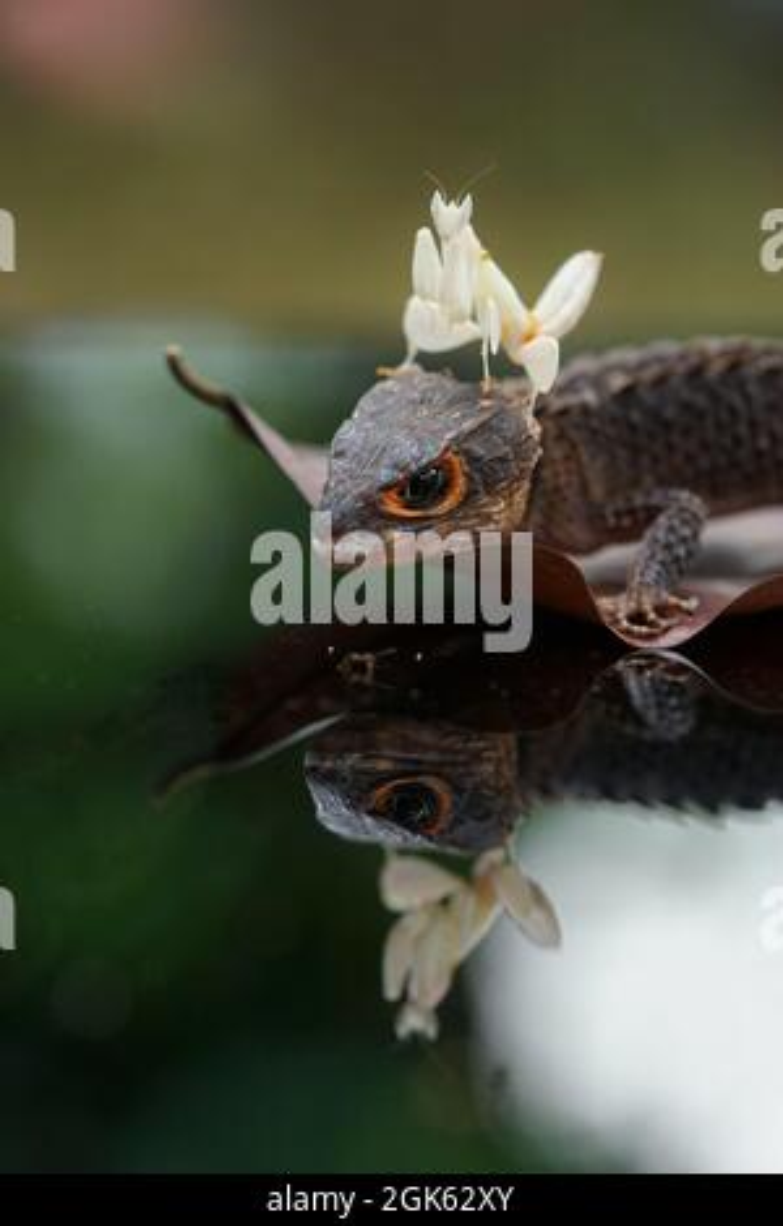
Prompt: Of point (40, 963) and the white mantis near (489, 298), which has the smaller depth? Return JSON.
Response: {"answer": "point (40, 963)"}

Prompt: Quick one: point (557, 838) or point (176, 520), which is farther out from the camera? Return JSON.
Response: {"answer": "point (176, 520)"}

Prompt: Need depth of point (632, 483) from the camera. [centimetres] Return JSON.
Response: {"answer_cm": 33.4}

